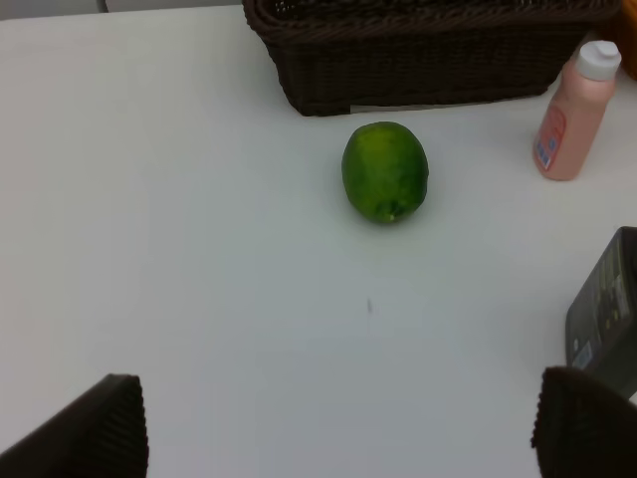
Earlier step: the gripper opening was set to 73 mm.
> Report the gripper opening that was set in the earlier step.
The gripper opening was set to 73 mm.
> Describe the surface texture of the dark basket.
Woven, like wicker
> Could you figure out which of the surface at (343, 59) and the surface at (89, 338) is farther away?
surface at (343, 59)
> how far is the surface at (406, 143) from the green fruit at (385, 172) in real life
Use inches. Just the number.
1.1
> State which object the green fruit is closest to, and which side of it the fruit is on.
The green fruit is just in front of the dark basket.
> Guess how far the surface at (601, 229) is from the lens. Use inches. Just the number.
17.5
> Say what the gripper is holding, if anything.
Nothing
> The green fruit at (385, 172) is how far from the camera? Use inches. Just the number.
16.5
